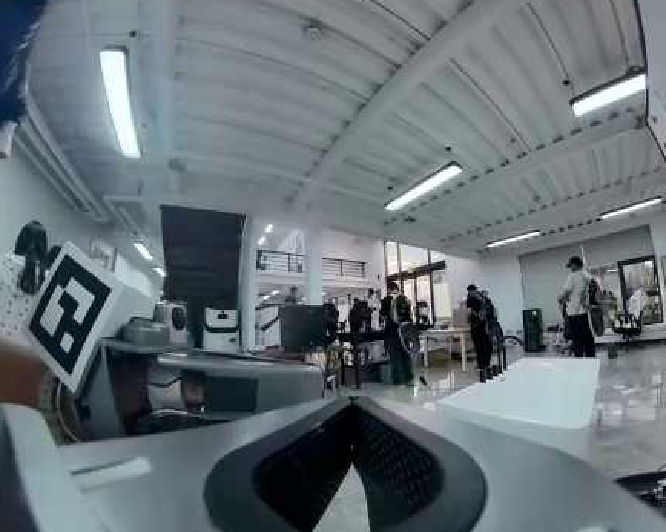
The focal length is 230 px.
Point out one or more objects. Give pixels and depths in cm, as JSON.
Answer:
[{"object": "white block", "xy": [544, 391], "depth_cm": 84.2}]

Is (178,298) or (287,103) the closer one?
(287,103)

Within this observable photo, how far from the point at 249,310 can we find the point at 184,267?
1354 mm

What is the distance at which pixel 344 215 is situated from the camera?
12.785 feet

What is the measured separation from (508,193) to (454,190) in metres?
0.950

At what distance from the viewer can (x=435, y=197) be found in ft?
10.703

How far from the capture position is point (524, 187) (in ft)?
8.899

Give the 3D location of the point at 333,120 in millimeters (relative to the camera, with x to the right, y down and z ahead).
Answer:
(-16, -1350, 2009)

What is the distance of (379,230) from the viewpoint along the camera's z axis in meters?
4.164

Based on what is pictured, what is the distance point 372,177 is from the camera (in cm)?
287.9

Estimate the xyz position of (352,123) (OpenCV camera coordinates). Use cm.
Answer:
(15.2, -132.0, 200.0)

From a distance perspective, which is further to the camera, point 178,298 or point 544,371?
point 178,298

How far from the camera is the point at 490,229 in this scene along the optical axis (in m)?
4.199

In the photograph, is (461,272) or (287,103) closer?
(287,103)

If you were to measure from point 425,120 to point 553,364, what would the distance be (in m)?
2.424

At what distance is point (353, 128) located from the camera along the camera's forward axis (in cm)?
198.0

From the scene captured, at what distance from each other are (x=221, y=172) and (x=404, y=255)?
412.5 centimetres

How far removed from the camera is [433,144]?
222.6cm
